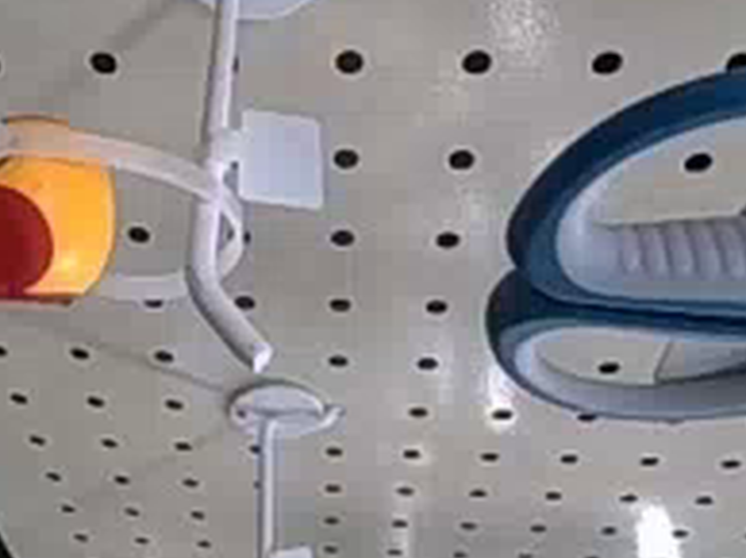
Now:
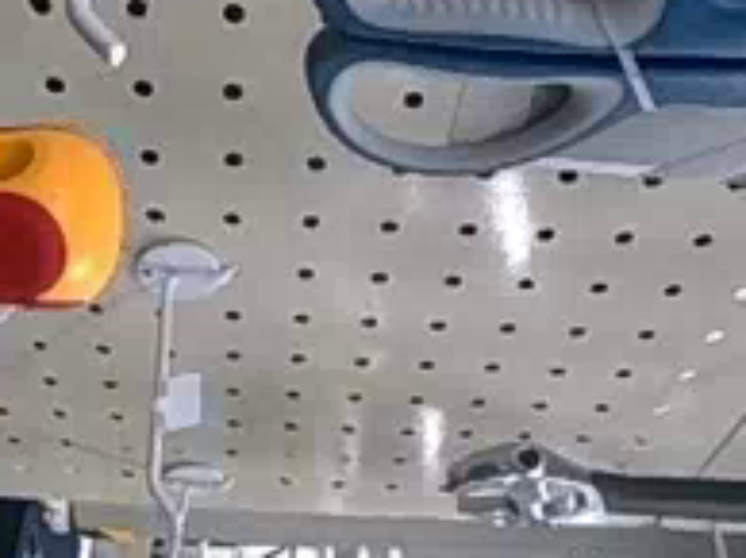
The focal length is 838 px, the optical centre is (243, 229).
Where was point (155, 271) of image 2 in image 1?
[251, 413]
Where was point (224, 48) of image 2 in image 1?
[334, 193]
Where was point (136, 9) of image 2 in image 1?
hidden
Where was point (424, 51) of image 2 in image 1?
[660, 319]
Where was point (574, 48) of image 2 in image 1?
out of view
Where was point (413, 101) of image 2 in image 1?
hidden
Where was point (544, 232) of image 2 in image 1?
hidden
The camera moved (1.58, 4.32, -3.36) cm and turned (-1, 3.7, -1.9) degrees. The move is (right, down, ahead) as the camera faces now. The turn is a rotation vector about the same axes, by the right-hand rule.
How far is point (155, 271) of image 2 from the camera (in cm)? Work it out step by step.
Same point in image 1: (251, 413)
Lens distortion: small
Without the rotation = (251, 413) rotated by (1, -3.7, 1.9) degrees = (191, 397)
Shift in y = 397 - 271 = 126 px
Pixels from centre = 397 - 229 = 168 px
Depth = (focal length * move down - pixels from centre * move ahead) / shift = (838 * 4.32 - 168 * (-3.36)) / 126 = (3620.16 - (-564.48)) / 126 = 4184.64 / 126 = 33.2 cm
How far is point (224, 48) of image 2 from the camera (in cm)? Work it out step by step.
Same point in image 1: (334, 193)
Lens distortion: small
Without the rotation = (334, 193) rotated by (1, -3.7, 1.9) degrees = (281, 181)
Shift in y = 181 - 48 = 133 px
Pixels from centre = 181 - 229 = -48 px
Depth = (focal length * move down - pixels from centre * move ahead) / shift = (838 * 4.32 - (-48) * (-3.36)) / 133 = (3620.16 - 161.28) / 133 = 3458.88 / 133 = 26.0 cm
